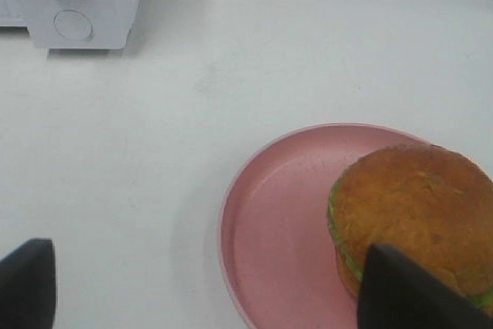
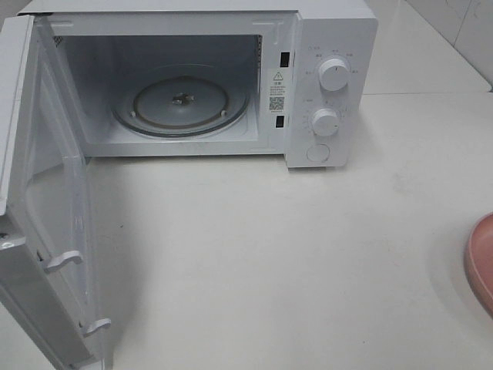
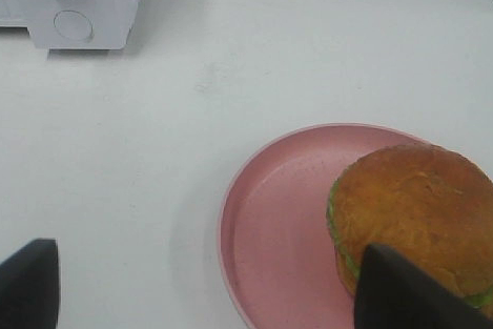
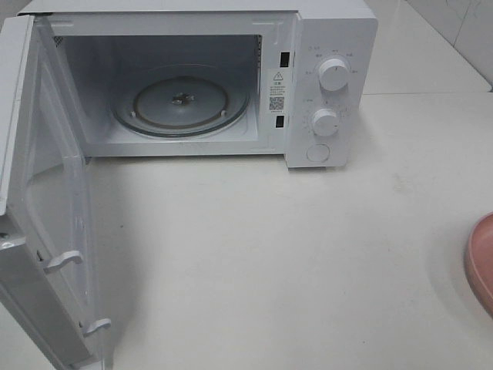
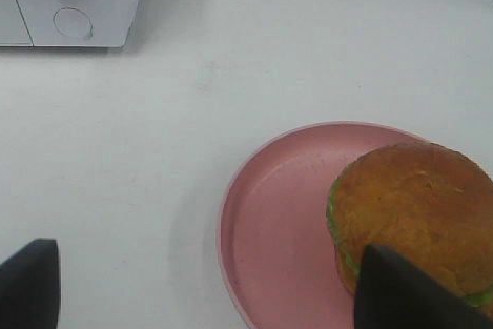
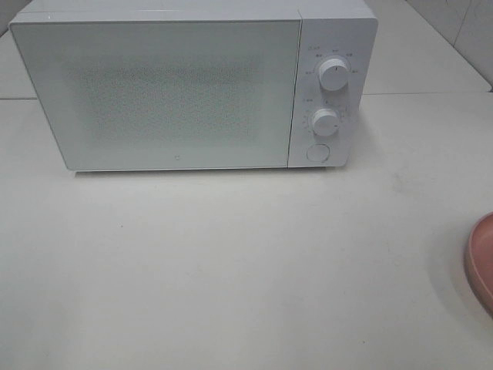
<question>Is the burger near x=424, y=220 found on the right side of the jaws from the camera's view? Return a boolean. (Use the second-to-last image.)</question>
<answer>True</answer>
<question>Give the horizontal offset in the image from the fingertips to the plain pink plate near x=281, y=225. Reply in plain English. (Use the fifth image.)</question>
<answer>Just about 5.5 cm right.</answer>
